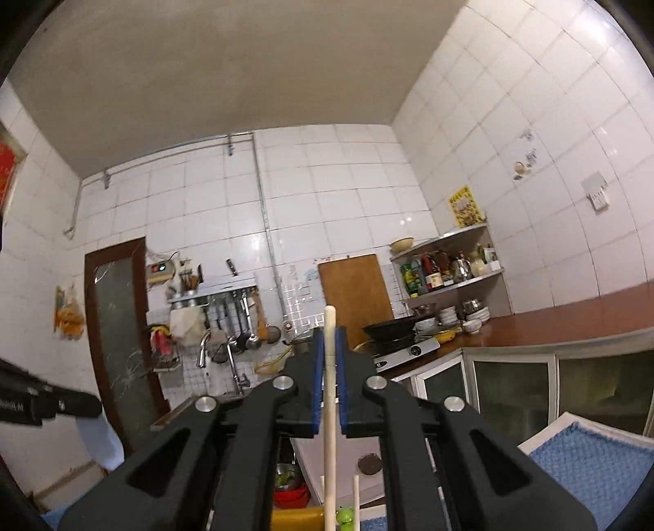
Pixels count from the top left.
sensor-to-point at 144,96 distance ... 3.6 ft
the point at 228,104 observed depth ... 4.9 ft
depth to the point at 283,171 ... 5.9 ft
